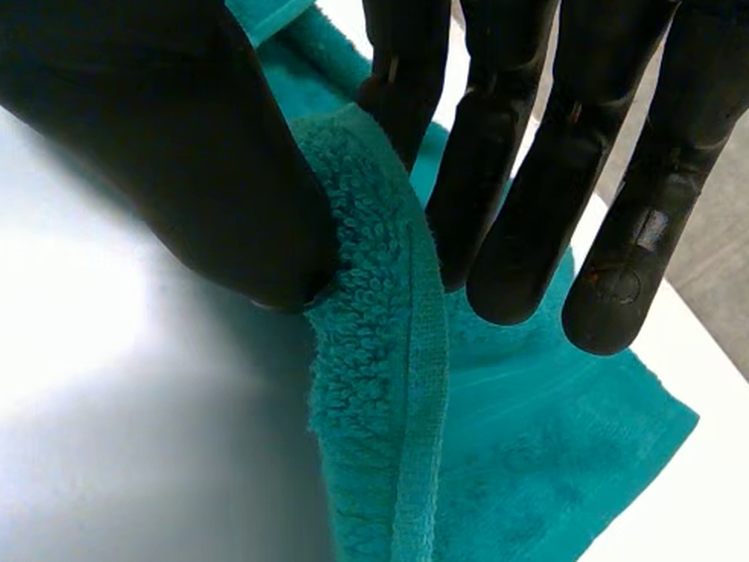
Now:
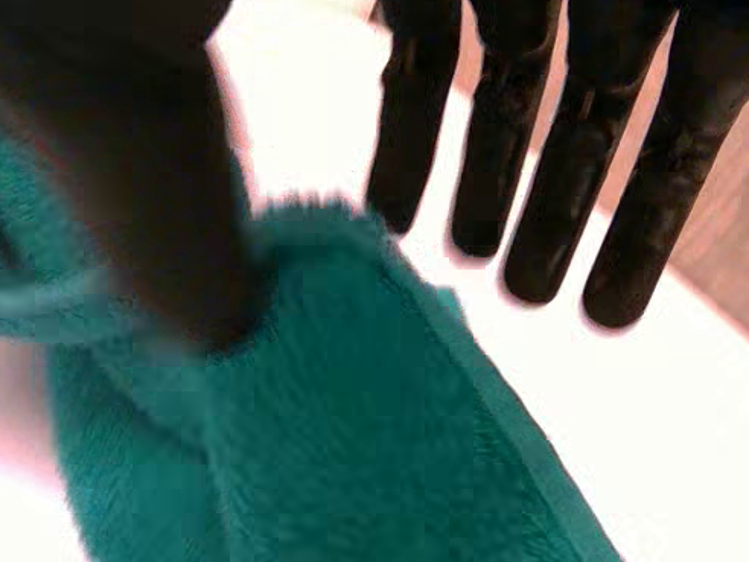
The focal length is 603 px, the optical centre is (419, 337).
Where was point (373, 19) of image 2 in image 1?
hidden
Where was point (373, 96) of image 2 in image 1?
hidden
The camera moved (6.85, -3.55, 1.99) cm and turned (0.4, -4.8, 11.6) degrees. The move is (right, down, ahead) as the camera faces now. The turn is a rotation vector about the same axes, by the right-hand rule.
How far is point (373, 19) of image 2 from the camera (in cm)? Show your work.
In image 1: hidden, so can't triangulate
Estimated depth: about 86.9 cm
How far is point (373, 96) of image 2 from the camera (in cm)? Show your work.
In image 1: hidden, so can't triangulate
Estimated depth: about 62.5 cm
